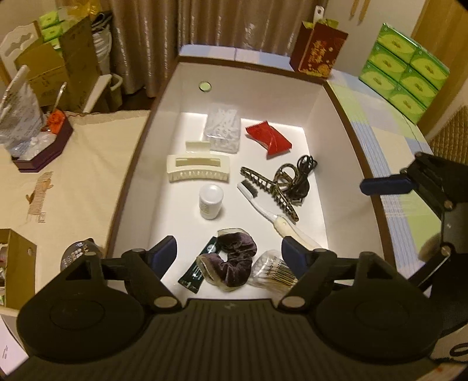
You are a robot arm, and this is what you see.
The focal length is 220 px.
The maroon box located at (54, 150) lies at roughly 23.3 inches from the camera.
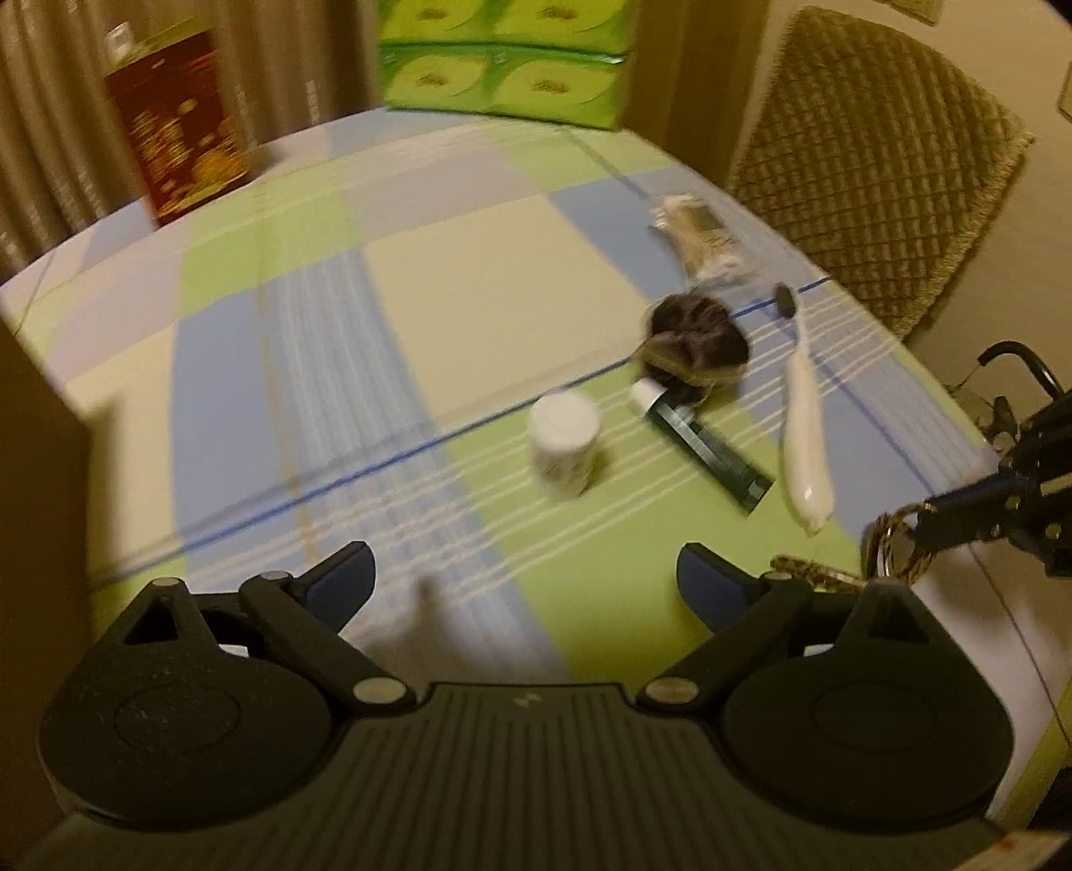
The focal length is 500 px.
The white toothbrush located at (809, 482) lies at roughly 8.1 inches from the camera.
